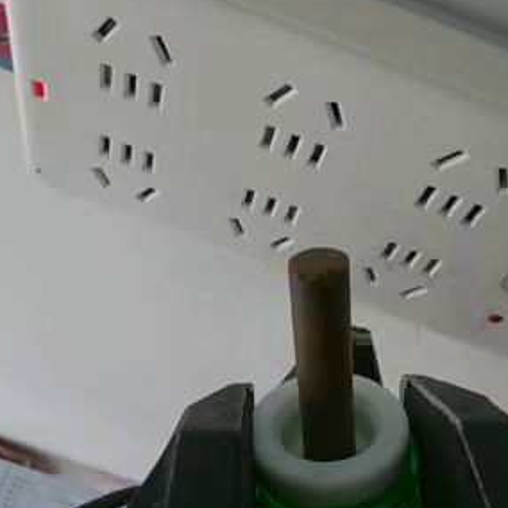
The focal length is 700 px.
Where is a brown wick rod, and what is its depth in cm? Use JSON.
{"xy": [319, 269], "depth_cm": 7.9}
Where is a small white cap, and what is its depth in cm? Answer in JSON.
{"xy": [360, 478], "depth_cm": 8.6}
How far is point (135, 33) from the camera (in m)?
0.156
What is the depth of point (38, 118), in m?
0.190
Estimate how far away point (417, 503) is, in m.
0.091
